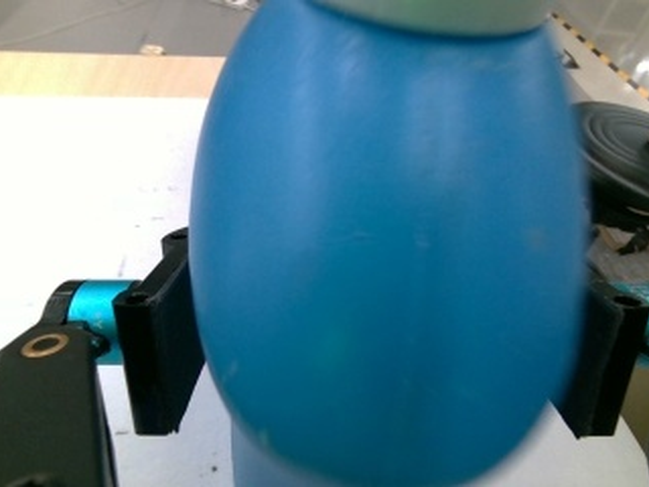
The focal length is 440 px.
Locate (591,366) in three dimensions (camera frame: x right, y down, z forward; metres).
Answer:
(0.047, 0.022, 0.077)

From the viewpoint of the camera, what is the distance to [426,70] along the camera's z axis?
0.05m

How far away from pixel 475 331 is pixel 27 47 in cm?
171.0

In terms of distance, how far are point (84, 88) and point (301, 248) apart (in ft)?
1.31

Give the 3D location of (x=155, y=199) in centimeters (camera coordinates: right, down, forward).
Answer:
(-10.7, -2.8, 27.5)

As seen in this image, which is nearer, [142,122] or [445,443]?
[445,443]

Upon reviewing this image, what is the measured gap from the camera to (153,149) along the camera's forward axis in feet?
1.02

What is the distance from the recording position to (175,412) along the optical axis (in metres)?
0.08

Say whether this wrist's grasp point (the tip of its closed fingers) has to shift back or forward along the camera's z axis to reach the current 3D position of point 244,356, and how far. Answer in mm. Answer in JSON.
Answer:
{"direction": "back", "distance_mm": 49}

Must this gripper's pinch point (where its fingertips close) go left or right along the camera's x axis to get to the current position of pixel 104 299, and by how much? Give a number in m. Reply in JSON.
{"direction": "left", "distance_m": 0.049}

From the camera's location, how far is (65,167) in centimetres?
28.7

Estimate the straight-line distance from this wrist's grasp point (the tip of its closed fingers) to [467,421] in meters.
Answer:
0.05

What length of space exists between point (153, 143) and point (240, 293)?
0.29 meters

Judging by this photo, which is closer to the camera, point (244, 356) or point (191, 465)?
point (244, 356)

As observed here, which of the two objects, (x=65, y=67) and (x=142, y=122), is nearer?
(x=142, y=122)

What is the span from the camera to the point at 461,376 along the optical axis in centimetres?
6.2

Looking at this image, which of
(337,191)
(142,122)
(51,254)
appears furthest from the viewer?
(142,122)

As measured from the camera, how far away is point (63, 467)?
0.05 metres

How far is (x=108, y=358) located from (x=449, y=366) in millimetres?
59

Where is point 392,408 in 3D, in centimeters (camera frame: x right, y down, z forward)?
(0.9, 2.3, 6.1)

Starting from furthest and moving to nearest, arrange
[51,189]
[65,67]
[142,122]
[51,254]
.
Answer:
[65,67], [142,122], [51,189], [51,254]

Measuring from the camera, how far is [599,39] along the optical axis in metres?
2.01

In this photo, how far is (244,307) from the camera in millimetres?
61

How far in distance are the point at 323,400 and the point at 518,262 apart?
1.29 inches

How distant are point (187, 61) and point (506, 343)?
17.26 inches

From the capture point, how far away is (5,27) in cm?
142.4

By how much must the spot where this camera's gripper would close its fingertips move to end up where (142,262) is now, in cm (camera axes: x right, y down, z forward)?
(-10.9, 0.4, 12.7)
